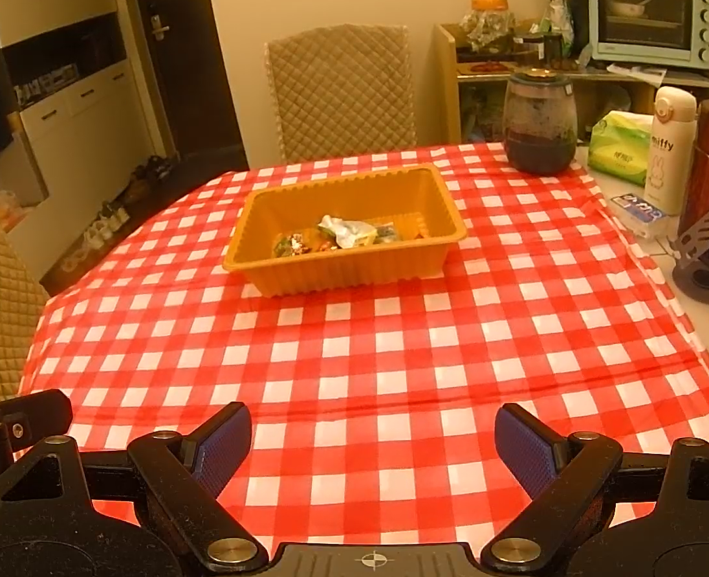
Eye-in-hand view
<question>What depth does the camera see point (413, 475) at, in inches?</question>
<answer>Close to 14.3in.</answer>
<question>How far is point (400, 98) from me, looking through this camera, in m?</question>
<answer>Point (400, 98) sits about 1.382m away.</answer>
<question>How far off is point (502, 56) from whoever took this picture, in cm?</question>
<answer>Roughly 129.7cm from the viewpoint.</answer>
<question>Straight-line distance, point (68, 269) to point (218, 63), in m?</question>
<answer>They're about 1.731m apart.</answer>
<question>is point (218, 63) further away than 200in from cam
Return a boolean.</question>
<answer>False</answer>
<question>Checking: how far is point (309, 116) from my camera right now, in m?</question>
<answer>I'd estimate 1.417m.</answer>
